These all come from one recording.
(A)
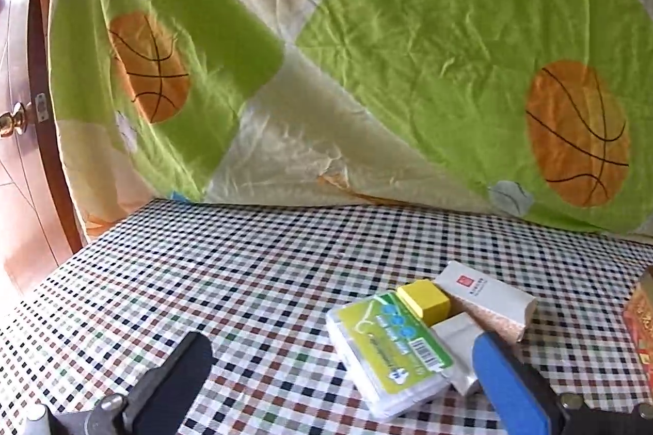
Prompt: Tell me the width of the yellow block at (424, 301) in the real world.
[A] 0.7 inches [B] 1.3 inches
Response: B

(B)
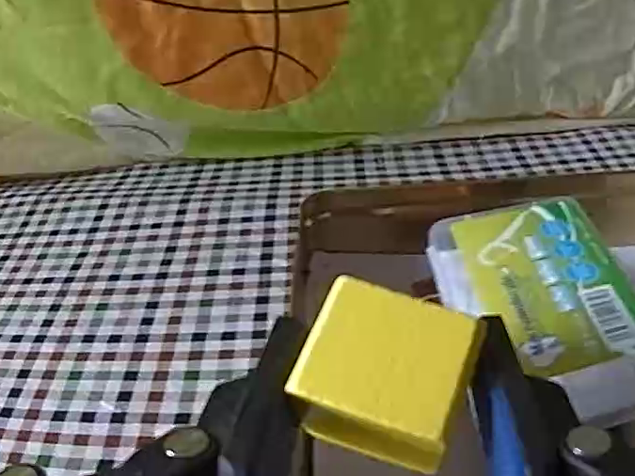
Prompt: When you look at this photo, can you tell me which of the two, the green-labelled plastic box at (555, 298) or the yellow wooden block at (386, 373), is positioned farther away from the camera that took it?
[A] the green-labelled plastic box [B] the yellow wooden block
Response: A

